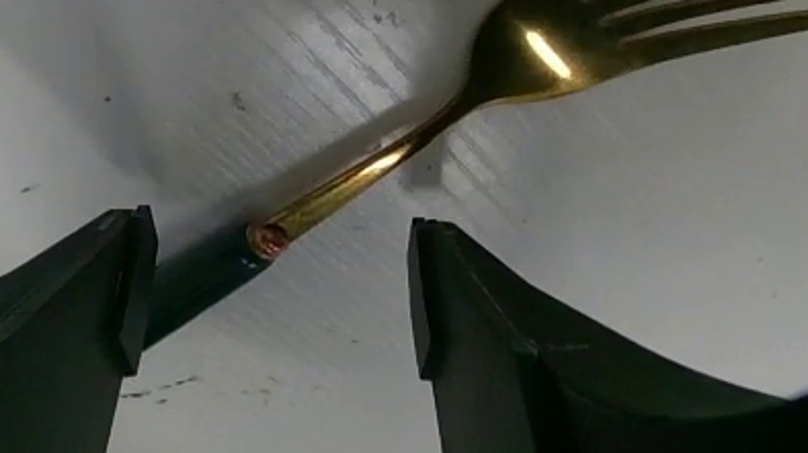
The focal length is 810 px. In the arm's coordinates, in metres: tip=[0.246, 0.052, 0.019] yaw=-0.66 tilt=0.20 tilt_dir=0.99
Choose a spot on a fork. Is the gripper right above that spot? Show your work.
Fork: at (556, 44)
Going straight down, the gripper lands at: (278, 190)
Error right in the image ~ 0.046 m
Error up in the image ~ 0.038 m
Image right, in the arm's axes = (cos(yaw), sin(yaw)) = (cos(-0.66), sin(-0.66)) = (0.790, -0.613)
Image up, in the arm's axes = (-sin(yaw), cos(yaw)) = (0.613, 0.790)
Move = error right * image right + error up * image up = 0.046 * (0.790, -0.613) + 0.038 * (0.613, 0.790) = (0.060, 0.002) m
Target = tip + move = (0.246, 0.052) + (0.060, 0.002) = (0.306, 0.054) m
Length of the move = sqrt(0.060**2 + 0.002**2) = 0.060 m
Lined up (within 0.02 m)? 0.060 >= 0.02, so no
